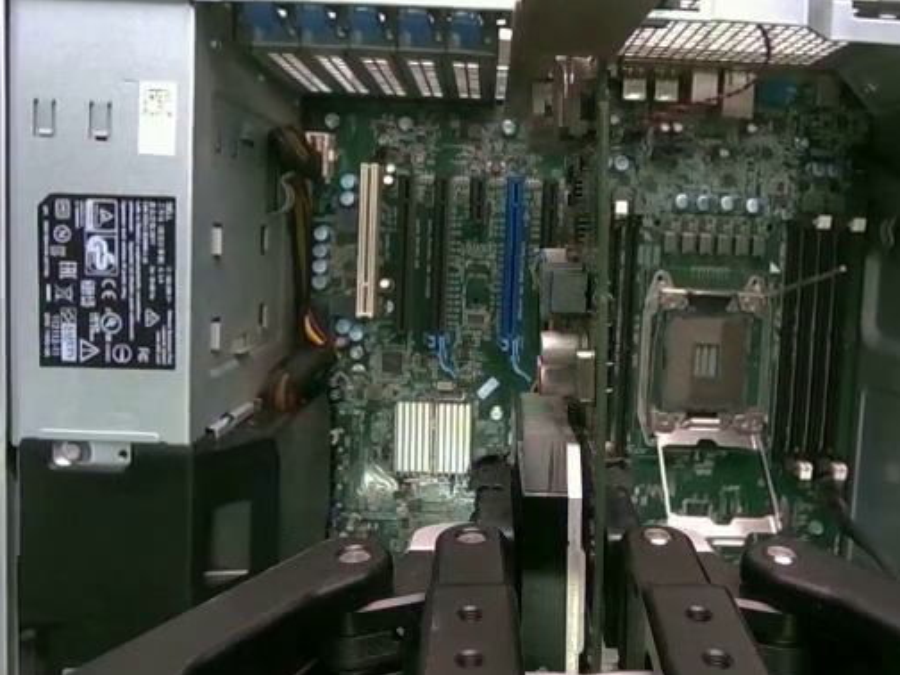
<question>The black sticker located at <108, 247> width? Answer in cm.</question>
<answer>Approximately 4.9 centimeters.</answer>
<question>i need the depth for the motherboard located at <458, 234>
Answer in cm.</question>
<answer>Approximately 40.5 centimeters.</answer>
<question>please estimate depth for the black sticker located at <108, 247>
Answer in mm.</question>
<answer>Approximately 257 millimeters.</answer>
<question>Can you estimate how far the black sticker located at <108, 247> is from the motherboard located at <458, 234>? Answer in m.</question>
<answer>Approximately 0.190 meters.</answer>
